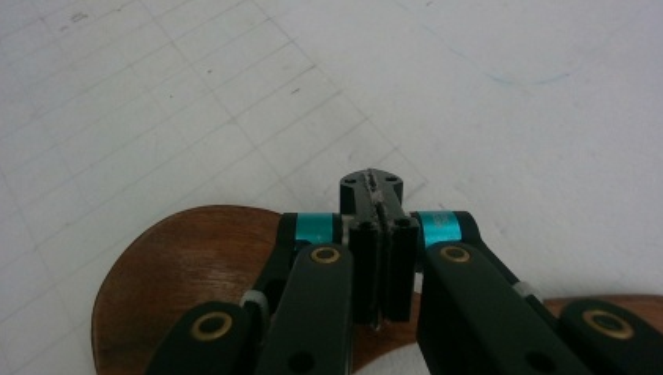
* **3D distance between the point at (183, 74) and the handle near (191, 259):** 94 mm
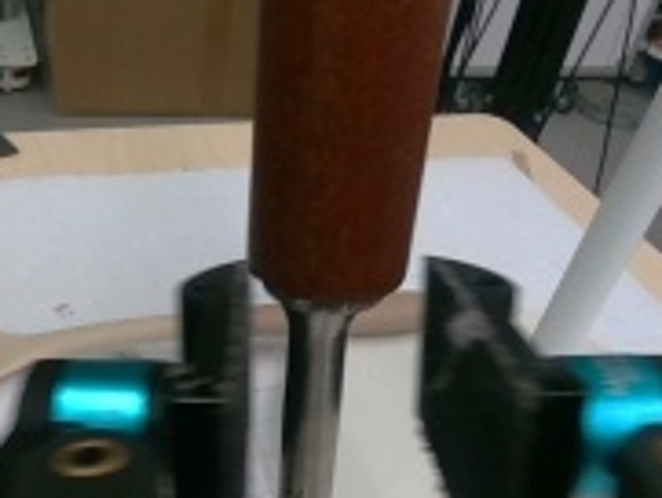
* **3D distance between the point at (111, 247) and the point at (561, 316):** 257 mm
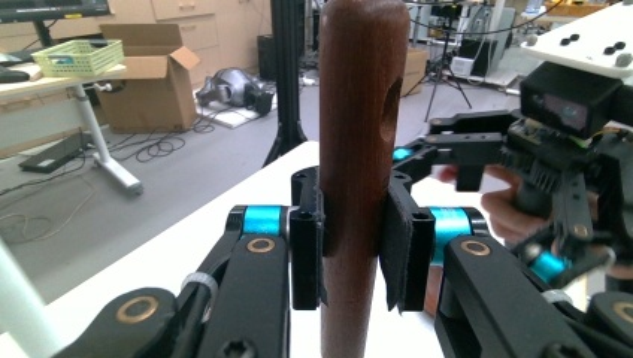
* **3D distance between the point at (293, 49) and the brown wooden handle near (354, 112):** 1417 mm
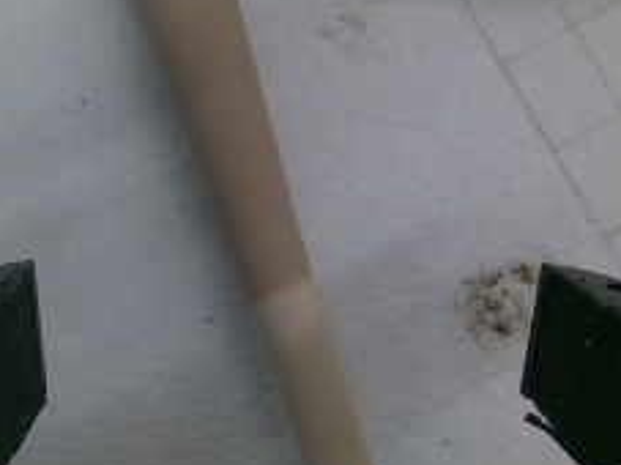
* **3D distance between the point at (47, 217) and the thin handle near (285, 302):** 58 mm
